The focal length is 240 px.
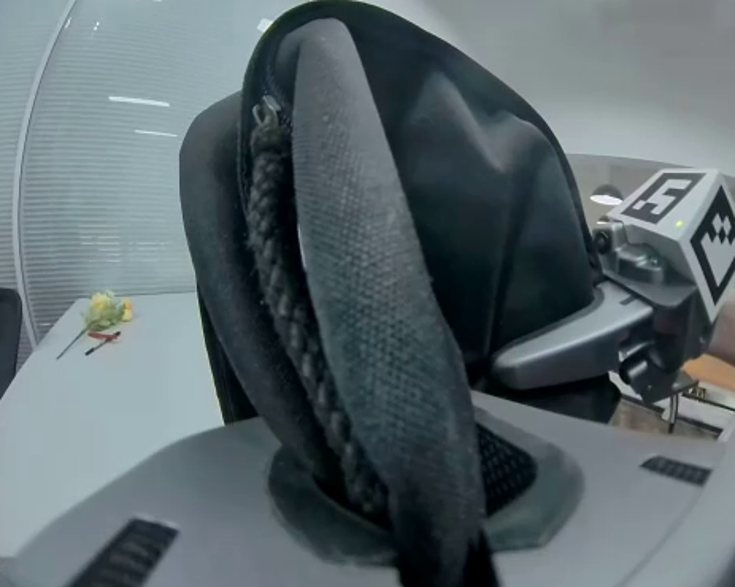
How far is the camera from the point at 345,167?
0.206 ft

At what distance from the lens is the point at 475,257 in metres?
0.114

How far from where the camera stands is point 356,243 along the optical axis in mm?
62

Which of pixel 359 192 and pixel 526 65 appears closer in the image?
pixel 359 192

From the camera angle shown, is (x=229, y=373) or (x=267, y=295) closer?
(x=267, y=295)

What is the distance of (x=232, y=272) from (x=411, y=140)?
0.101 meters

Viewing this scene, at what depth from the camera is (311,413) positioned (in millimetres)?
75

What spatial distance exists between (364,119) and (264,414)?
3.95 inches

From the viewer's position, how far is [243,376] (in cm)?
8.0

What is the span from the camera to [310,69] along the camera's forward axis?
6.6cm

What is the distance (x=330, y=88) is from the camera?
0.064 m

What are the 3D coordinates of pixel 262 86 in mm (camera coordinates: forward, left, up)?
(78, 48, 84)

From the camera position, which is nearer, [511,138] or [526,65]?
[511,138]

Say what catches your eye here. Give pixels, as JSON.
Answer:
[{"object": "padded mesh shoulder strap", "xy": [378, 345]}]

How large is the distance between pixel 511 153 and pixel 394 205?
0.106m

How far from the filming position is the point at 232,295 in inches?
3.18

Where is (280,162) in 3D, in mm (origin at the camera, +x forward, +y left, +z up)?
(78, 32, 45)

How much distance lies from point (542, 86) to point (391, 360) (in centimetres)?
301.7
